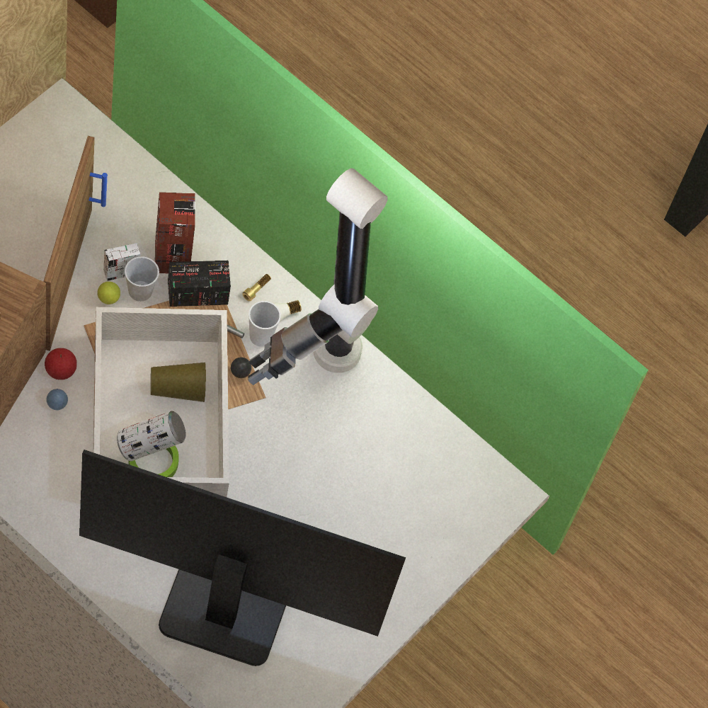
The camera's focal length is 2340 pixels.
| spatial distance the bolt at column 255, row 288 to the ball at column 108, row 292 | 1 foot |
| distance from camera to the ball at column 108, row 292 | 16 feet |
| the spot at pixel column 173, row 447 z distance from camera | 15 feet |
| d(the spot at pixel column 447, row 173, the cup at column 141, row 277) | 4 feet |
